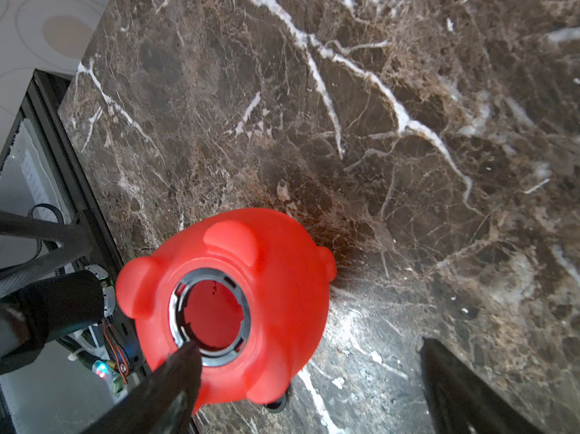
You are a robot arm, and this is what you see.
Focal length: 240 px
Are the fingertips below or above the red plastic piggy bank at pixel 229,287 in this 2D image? below
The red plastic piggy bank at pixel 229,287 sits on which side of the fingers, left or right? left
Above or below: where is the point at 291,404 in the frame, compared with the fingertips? below
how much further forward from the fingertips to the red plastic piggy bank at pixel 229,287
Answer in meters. ~0.024 m
